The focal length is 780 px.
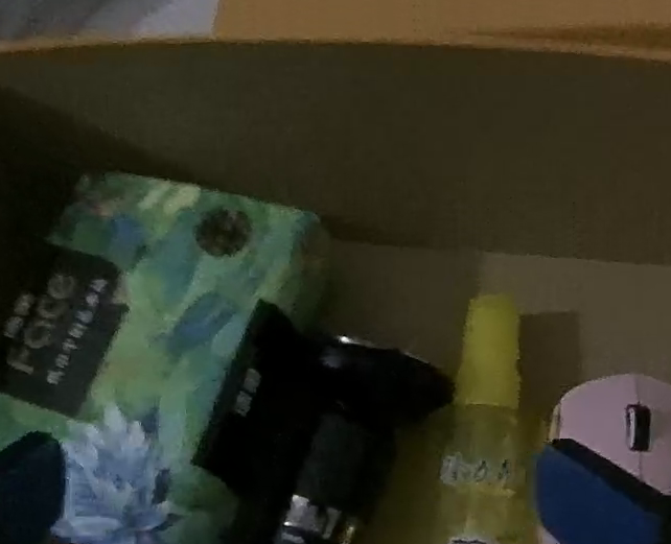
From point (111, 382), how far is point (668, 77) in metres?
0.197

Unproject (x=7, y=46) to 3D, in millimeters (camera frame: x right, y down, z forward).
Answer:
(-113, -79, 249)

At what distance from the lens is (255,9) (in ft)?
1.155

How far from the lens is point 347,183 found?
286 mm

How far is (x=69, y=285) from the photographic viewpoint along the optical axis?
0.270m

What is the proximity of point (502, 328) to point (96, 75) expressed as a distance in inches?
6.55

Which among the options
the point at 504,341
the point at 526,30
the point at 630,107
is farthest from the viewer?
the point at 526,30

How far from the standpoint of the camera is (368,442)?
25.5cm

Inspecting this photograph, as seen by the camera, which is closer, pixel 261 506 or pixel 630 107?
pixel 630 107

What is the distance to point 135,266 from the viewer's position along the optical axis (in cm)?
26.9

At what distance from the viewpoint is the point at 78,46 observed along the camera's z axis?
0.243 m

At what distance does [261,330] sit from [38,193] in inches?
5.39

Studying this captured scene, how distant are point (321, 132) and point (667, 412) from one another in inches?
5.94

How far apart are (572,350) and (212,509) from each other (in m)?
0.144

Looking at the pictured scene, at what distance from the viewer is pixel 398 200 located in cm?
29.2

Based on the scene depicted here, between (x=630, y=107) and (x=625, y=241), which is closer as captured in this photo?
(x=630, y=107)

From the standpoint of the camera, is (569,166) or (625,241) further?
(625,241)

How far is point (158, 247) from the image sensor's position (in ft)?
0.889

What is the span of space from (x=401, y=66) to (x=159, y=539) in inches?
6.29

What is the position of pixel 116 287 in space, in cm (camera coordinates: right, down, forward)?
(-7.6, 0.6, 26.5)

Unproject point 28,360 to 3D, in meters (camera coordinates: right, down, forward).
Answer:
(-0.106, 0.031, 0.257)

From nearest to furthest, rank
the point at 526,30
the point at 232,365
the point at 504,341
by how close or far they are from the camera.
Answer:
the point at 232,365 < the point at 504,341 < the point at 526,30

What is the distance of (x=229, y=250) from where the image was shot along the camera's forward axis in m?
0.268
